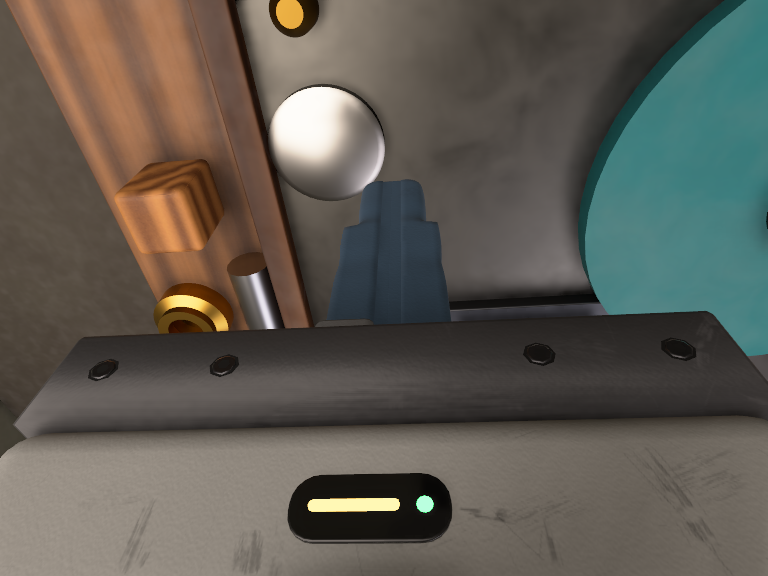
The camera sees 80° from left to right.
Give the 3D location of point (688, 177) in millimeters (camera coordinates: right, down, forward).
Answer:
(218, -79, 327)

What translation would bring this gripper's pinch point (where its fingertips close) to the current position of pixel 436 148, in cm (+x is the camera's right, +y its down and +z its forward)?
(3.6, -7.6, 18.3)

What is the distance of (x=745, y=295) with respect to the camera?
391 mm

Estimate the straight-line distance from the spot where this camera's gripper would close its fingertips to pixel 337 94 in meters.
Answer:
0.187

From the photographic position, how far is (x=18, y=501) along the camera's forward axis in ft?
0.190

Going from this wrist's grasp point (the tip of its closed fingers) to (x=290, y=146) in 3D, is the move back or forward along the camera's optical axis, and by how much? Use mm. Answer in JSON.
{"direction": "forward", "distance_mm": 174}

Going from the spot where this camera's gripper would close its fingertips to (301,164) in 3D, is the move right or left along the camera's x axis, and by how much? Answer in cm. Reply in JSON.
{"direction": "left", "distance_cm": 6.6}

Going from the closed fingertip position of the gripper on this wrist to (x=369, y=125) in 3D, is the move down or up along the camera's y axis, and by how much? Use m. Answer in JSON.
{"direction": "up", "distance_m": 0.087}

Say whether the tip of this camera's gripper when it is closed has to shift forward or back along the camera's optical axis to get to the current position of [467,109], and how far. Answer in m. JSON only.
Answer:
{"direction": "forward", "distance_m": 0.165}

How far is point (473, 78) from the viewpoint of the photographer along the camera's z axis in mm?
314

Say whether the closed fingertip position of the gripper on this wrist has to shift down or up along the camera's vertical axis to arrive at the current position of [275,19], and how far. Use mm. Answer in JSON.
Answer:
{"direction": "up", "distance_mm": 132}

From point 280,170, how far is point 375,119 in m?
0.082

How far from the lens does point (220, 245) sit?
44.0cm

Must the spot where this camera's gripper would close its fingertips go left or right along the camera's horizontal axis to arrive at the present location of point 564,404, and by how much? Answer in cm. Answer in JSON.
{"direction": "right", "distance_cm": 2.1}

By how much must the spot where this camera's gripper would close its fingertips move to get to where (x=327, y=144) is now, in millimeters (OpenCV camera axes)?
(-45, -76, 172)

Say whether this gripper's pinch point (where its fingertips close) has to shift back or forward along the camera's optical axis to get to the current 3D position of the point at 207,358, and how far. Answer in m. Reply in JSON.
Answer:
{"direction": "back", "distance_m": 0.085}

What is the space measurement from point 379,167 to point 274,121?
8.2 centimetres

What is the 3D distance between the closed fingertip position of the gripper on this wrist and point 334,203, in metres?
0.221

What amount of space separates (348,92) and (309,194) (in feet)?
0.272

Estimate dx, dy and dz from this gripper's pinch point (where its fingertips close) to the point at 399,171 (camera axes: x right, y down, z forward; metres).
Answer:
(0.009, -0.062, 0.195)
